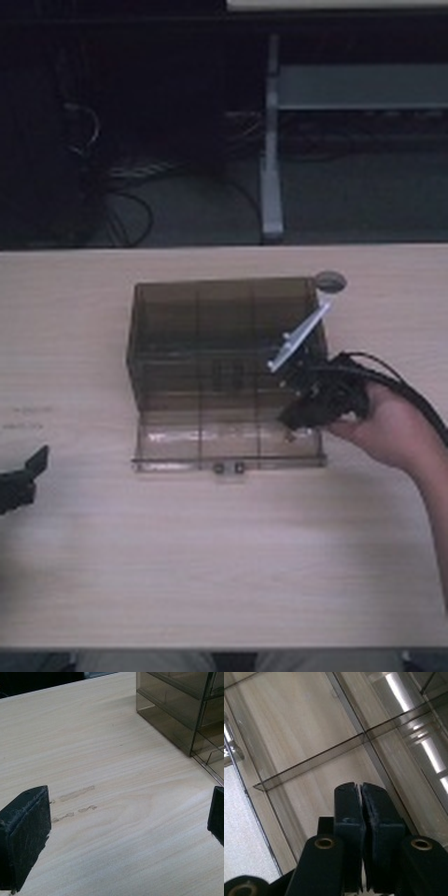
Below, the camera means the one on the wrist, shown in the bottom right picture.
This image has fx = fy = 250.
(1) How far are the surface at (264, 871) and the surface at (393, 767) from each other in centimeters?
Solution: 9.4 centimeters
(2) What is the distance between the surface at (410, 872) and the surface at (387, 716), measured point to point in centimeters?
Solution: 11.0 centimeters
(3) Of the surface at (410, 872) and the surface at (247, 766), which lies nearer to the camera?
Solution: the surface at (410, 872)
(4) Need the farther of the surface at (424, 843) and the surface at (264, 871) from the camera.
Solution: the surface at (264, 871)
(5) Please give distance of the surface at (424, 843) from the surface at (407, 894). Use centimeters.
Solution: 1.4 centimeters
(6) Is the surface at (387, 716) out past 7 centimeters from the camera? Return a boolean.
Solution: true
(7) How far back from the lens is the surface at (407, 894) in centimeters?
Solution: 6.7 centimeters
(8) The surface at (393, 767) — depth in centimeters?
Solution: 14.7 centimeters
